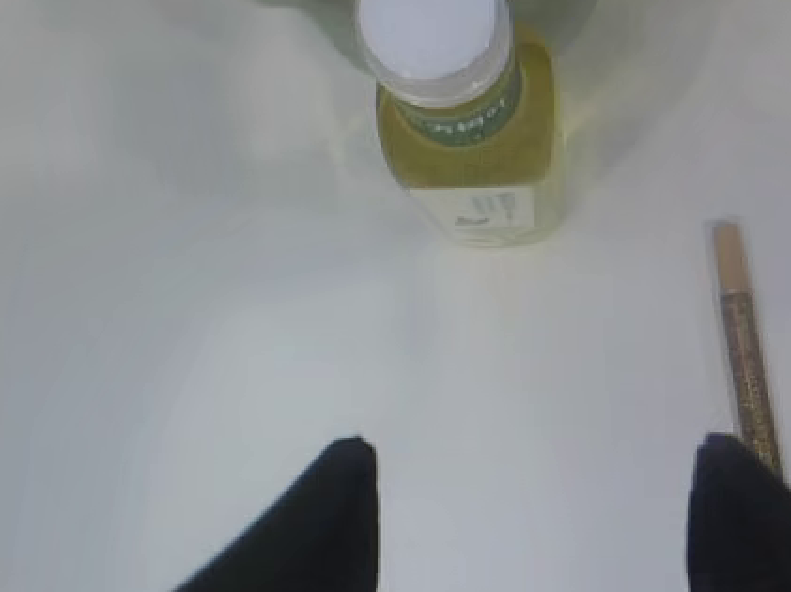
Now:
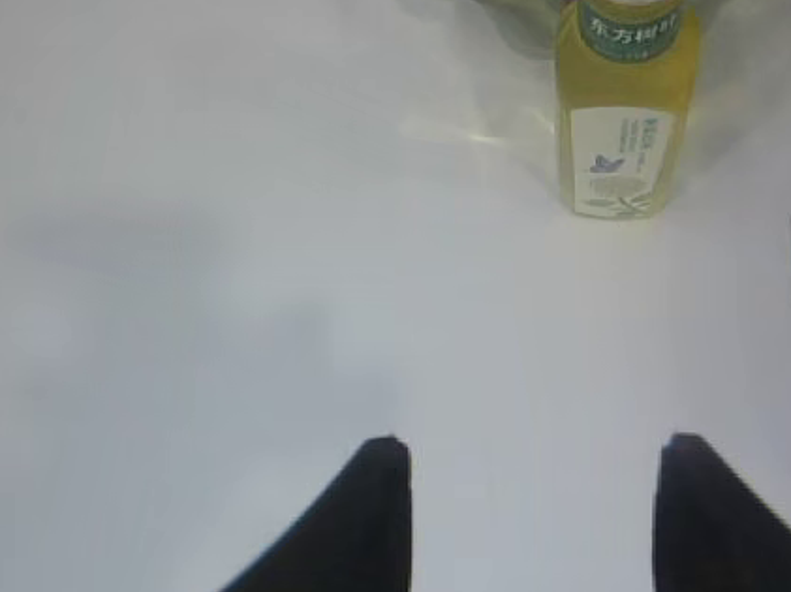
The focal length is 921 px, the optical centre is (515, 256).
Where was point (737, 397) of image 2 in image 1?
[649, 445]
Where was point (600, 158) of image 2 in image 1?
[462, 218]
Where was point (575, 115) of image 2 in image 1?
[420, 193]
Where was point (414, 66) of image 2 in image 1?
[255, 69]
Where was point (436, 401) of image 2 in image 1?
hidden
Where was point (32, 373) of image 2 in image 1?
out of view
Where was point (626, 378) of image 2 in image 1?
[526, 433]
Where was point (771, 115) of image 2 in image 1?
[678, 100]
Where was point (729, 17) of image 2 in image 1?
out of view
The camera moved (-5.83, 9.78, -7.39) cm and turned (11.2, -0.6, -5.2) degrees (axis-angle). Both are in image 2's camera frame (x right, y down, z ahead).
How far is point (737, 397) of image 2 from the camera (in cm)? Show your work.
Match in image 1: (649, 445)
Lens distortion: small
Corrected for the turn = (649, 445) rotated by (-11.2, 0.6, 5.2) degrees = (640, 656)
Disparity in y = 656 − 397 = 259 px
Pixels from centre = 656 − 256 = 400 px
Depth = (focal length × move down − pixels from centre × move ahead) / disparity = (921 × 9.78 − 400 × (-7.39)) / 259 = (9007.38 − (-2956)) / 259 = 11963.38 / 259 = 46.2 cm
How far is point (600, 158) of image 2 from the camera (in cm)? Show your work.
Match in image 1: (462, 218)
Lens distortion: small
Corrected for the turn = (462, 218) rotated by (-11.2, 0.6, 5.2) degrees = (467, 395)
Disparity in y = 395 − 158 = 237 px
Pixels from centre = 395 − 256 = 139 px
Depth = (focal length × move down − pixels from centre × move ahead) / disparity = (921 × 9.78 − 139 × (-7.39)) / 237 = (9007.38 − (-1027.21)) / 237 = 10034.59 / 237 = 42.3 cm
